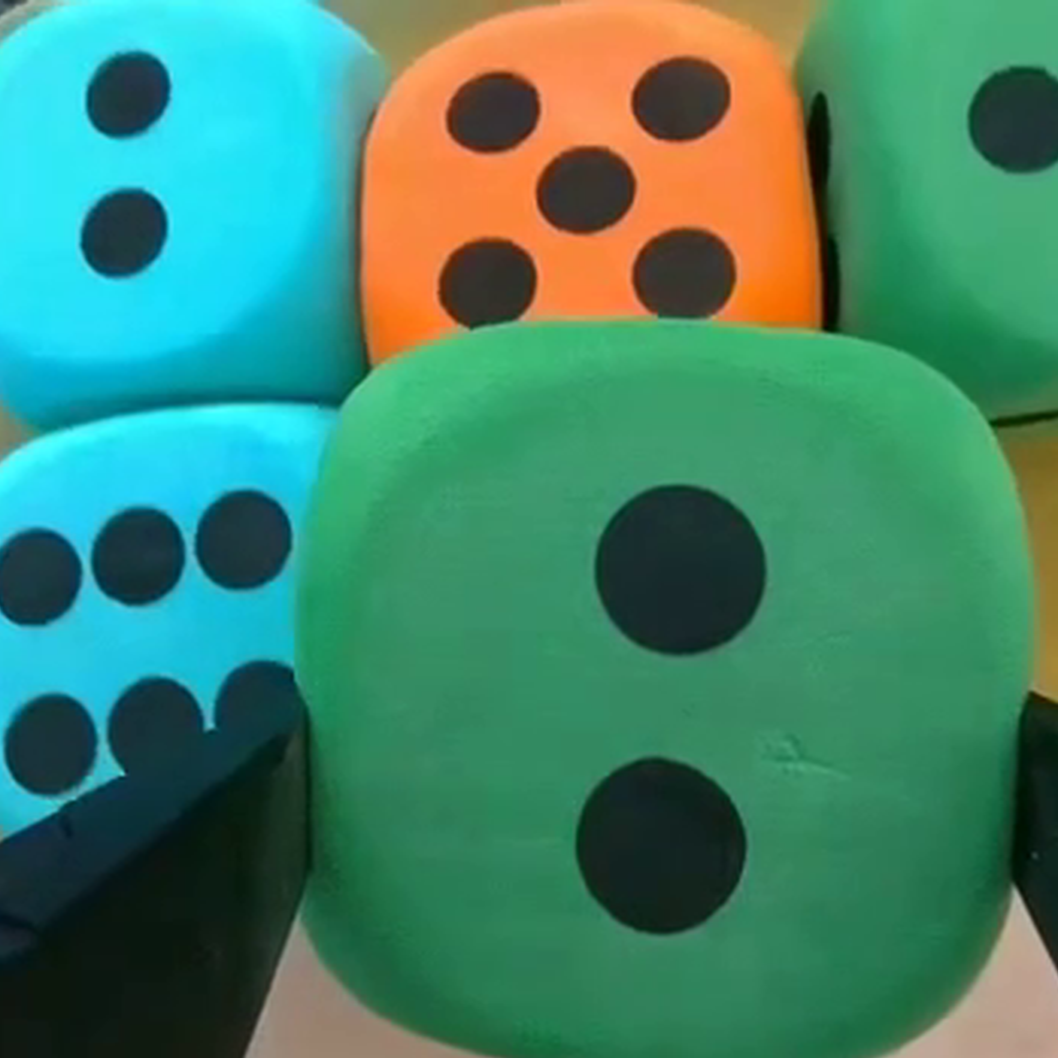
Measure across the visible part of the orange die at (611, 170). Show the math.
Physical size ≈ 7.3 cm
Opposite edges: (365, 191), (804, 154)
Apparent size = √((804 - 365)² + (191 - 154)²) = 441 px
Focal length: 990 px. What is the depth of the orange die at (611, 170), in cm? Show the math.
Distance = focal length · physical size / apparent size = 990 · 7.3 / 441 = 16.4 cm
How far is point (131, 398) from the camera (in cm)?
17.0
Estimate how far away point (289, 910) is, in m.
0.096
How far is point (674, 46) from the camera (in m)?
0.162
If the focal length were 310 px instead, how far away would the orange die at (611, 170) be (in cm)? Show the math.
Distance = focal length · physical size / apparent size = 310 · 7.3 / 441 = 5.1 cm
